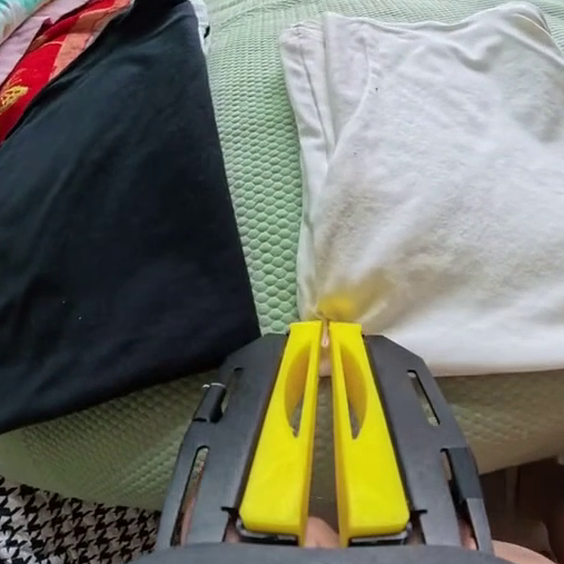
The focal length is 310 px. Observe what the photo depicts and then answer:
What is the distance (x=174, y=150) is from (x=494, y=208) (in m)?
0.213

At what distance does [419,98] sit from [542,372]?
0.722 feet

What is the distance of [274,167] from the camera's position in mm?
223

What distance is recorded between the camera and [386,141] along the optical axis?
202mm

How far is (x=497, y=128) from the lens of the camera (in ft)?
0.644

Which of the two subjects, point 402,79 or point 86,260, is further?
point 402,79

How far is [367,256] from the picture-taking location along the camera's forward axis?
0.576ft

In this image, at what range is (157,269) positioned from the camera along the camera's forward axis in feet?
0.606

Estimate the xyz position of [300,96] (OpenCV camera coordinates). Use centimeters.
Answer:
(1.1, -15.5, 24.0)

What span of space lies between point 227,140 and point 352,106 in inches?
3.92

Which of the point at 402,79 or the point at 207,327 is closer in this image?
the point at 207,327

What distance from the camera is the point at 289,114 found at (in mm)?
239

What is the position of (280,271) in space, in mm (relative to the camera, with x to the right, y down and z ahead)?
(-1, -6, 194)

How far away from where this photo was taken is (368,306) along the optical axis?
0.169 m

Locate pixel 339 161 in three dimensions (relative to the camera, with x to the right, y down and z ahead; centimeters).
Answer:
(3.6, -8.1, 20.2)

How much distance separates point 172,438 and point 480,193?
0.257m

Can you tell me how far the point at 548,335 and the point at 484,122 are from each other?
0.563 feet

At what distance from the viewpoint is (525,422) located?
13.6 centimetres

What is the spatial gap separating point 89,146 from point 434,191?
0.253 m

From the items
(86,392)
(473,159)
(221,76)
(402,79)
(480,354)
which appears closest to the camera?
(480,354)

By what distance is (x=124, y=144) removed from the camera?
8.21 inches

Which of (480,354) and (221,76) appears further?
(221,76)

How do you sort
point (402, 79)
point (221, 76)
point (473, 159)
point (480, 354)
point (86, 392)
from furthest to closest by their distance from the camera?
point (221, 76) → point (402, 79) → point (473, 159) → point (86, 392) → point (480, 354)
